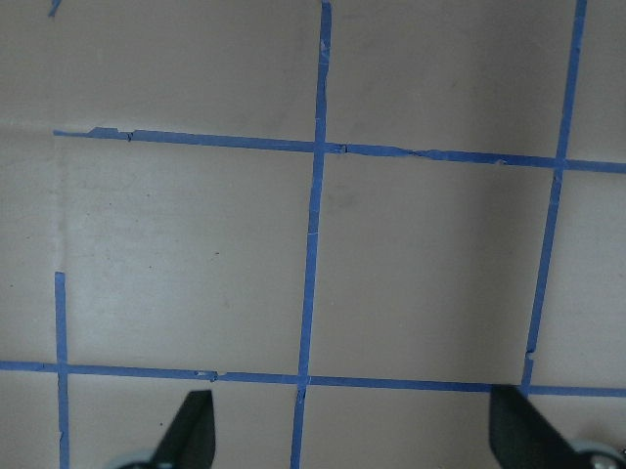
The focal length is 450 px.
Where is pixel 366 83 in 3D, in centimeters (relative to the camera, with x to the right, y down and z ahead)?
(4.5, -14.0, 42.7)

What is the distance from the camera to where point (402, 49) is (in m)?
0.423

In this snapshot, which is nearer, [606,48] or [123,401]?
[606,48]

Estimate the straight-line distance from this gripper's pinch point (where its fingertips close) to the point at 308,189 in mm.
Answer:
300

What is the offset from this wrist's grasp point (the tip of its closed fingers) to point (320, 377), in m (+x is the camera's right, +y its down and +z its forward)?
(-0.009, 0.093, 0.315)

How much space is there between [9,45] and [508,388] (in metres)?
0.486

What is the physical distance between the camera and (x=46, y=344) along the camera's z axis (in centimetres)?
45.7

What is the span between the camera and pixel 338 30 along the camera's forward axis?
418 mm

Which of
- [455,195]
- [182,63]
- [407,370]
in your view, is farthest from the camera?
[407,370]

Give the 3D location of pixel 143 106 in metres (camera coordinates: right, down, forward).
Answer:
(-0.164, -0.117, 0.422)

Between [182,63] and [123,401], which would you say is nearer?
[182,63]

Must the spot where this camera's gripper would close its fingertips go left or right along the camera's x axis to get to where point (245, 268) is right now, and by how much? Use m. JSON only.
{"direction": "left", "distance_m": 0.084}

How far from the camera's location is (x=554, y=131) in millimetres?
441

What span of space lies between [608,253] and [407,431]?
0.282 meters

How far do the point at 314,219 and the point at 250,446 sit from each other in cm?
25.5

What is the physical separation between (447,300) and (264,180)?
8.76 inches

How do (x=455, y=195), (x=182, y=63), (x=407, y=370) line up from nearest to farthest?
(x=182, y=63) < (x=455, y=195) < (x=407, y=370)

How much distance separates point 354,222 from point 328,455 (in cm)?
25.7

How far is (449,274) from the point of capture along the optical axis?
46.1cm

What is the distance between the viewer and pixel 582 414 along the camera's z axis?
49.4cm

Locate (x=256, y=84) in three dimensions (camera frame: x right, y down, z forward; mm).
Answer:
(-58, -138, 423)

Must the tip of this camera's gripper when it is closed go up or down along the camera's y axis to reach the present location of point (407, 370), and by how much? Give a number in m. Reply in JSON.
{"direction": "down", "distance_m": 0.087}

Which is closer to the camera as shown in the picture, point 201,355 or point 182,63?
point 182,63

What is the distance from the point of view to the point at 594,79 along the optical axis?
0.434 metres

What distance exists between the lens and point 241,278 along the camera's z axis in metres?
0.454

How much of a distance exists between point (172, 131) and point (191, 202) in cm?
6.9

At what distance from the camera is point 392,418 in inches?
19.11
